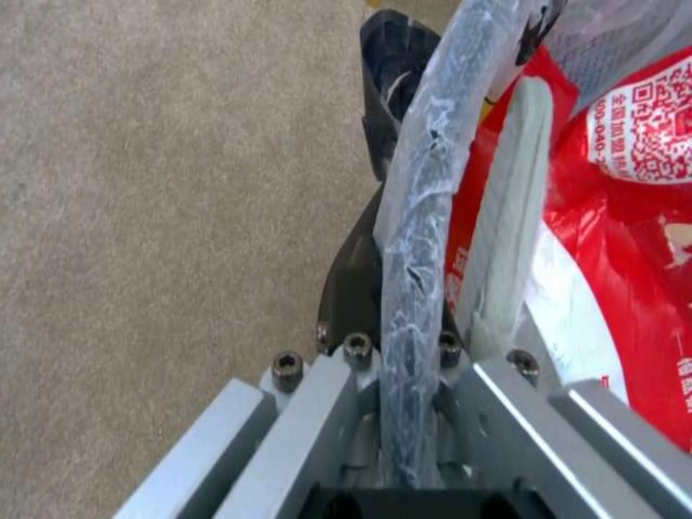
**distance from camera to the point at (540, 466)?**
6.6 centimeters

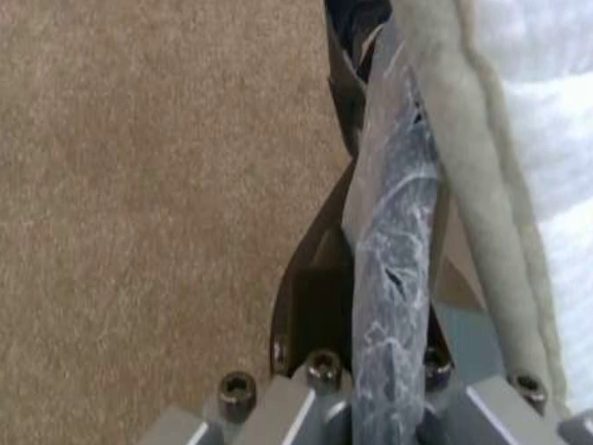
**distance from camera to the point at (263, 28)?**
51.0 centimeters

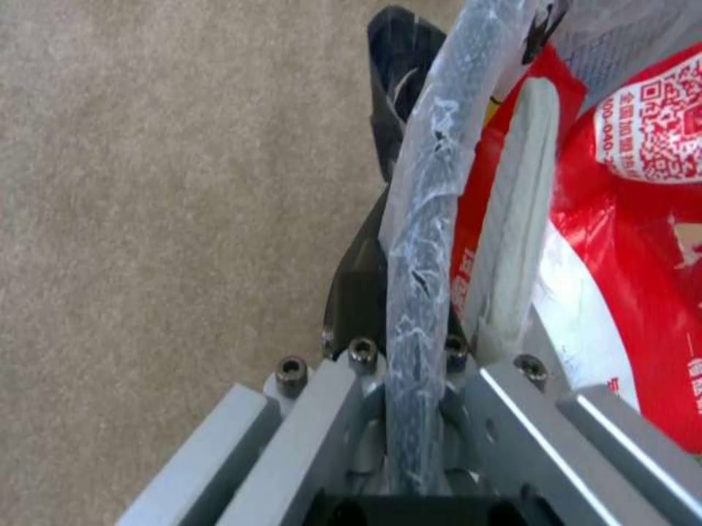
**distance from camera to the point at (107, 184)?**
40.0 centimeters

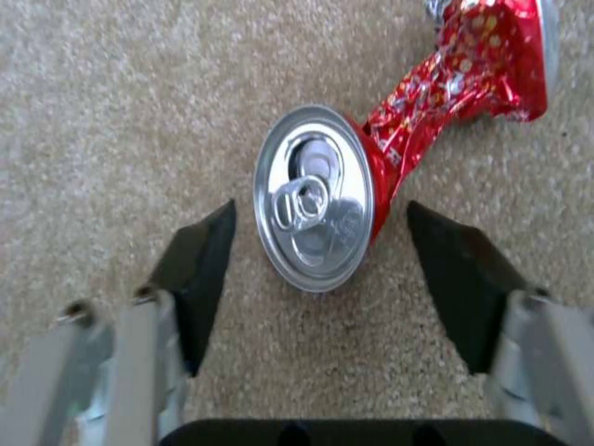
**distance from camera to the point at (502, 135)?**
14.1 centimeters

